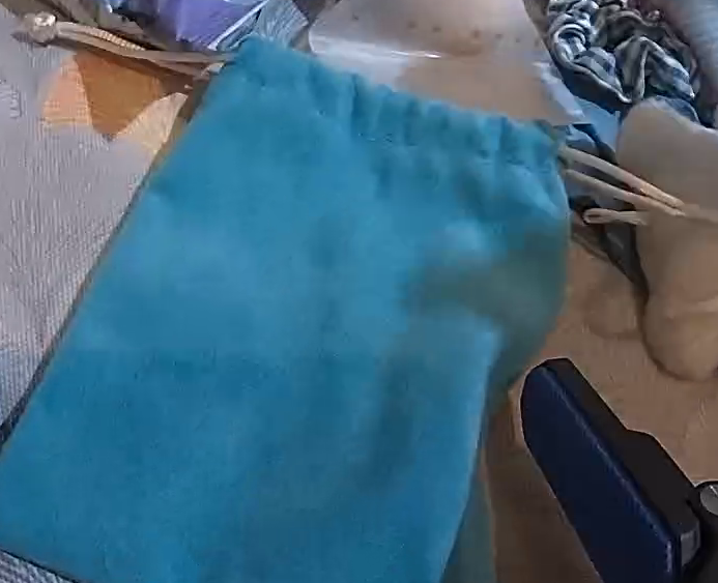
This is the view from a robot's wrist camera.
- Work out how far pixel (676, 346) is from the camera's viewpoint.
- about 15.1 centimeters
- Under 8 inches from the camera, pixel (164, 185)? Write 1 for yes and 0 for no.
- 1
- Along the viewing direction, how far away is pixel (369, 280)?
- about 13.1 centimeters
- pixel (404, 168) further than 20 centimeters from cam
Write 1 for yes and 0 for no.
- 0
